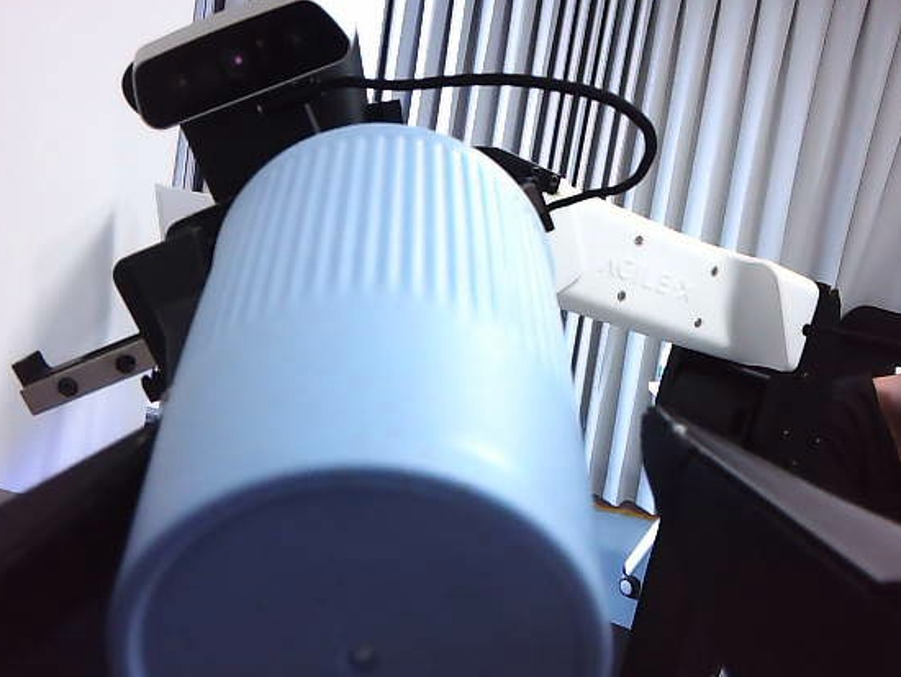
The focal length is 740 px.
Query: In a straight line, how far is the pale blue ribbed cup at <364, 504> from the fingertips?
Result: 0.054 metres
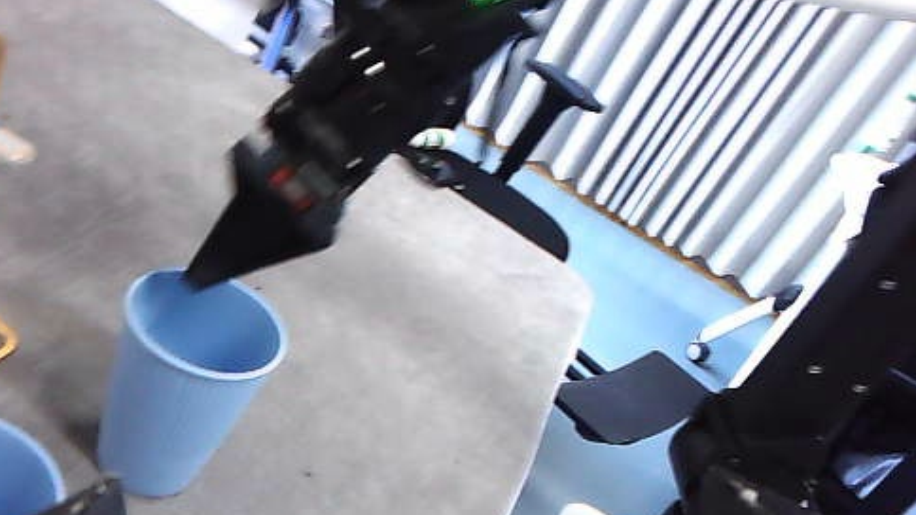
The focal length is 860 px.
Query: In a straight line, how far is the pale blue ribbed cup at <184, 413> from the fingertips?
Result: 0.318 metres
